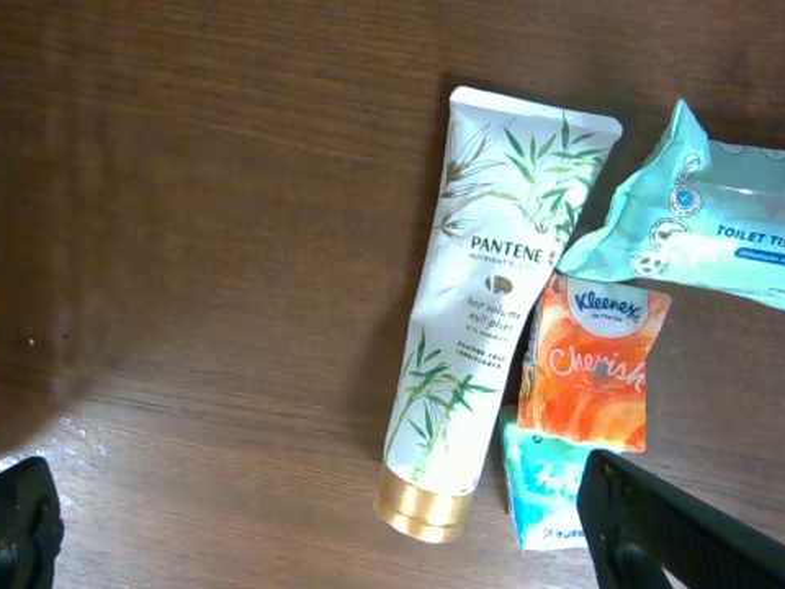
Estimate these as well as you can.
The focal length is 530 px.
What's the move from fingertips to the Pantene tube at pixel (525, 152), per gripper axis? Answer in a sentence.
The arm brings its fingertips to the Pantene tube by translating the gripper 9.1 cm right, 2.6 cm up and 16.8 cm forward.
Could you tell me how far to the left or right the thin green packet is from the fingers? Answer in a sentence.
Relative to the jaws, the side-to-side position of the thin green packet is 16.2 cm right.
Under 9 cm from my fingertips to the orange tissue pack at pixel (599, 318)? (Y/N)
N
What is the depth gap between the gripper fingertips and the thin green packet, along the approach direction only? Answer in a sentence.
In the gripper's forward direction, the gap from the tips to the thin green packet measures 13.3 cm.
